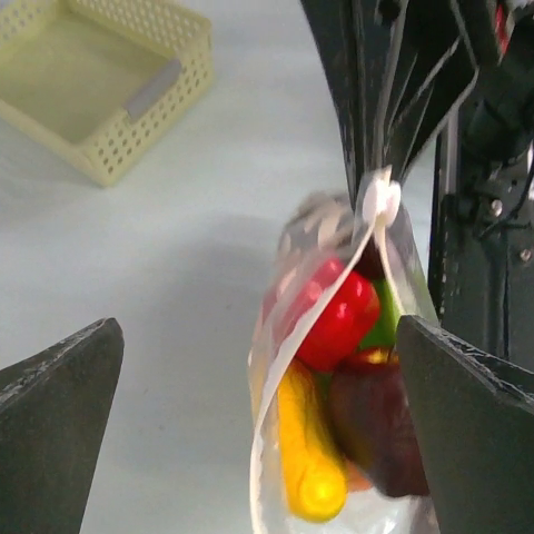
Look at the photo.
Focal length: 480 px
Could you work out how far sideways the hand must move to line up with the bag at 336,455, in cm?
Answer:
right 4.3
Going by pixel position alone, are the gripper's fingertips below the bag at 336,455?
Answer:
no
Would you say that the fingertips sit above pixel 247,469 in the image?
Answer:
yes
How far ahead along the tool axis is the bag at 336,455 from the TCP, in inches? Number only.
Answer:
0.4
